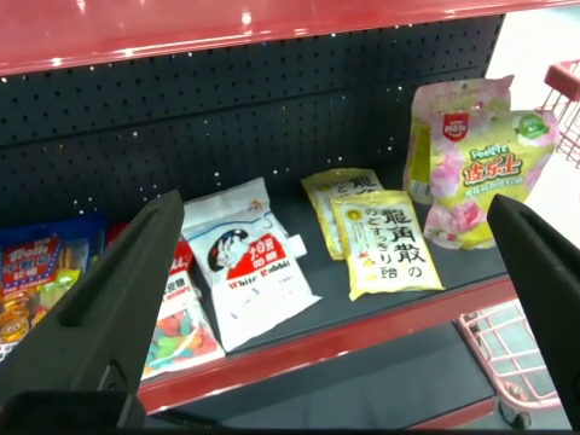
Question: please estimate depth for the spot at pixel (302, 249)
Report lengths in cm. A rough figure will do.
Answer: 57 centimeters, roughly.

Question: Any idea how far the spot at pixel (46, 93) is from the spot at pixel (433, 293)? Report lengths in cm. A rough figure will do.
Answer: It comes to 56 centimeters.

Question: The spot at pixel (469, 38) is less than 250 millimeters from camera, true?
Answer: no

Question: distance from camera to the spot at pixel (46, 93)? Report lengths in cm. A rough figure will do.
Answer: The spot at pixel (46, 93) sits about 51 centimeters away.

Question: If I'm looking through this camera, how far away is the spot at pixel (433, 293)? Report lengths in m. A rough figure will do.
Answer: About 0.54 meters.

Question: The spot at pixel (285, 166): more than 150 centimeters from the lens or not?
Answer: no

